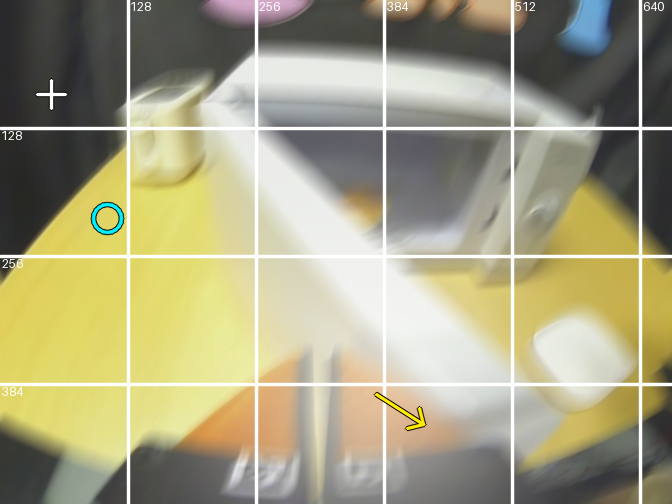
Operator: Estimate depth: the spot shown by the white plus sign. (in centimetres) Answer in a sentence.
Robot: Along the camera's viewing axis, the spot shown by the white plus sign is 54.0 cm out.
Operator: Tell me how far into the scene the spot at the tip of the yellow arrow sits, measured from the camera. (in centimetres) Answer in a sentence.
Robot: From the lens, the spot at the tip of the yellow arrow is about 10.0 cm away.
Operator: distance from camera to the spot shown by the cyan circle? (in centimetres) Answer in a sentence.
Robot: The spot shown by the cyan circle sits 48.4 cm from the camera.
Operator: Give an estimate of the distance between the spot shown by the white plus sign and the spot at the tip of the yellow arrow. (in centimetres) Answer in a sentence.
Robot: The distance separating the spot shown by the white plus sign and the spot at the tip of the yellow arrow is roughly 91.3 cm.
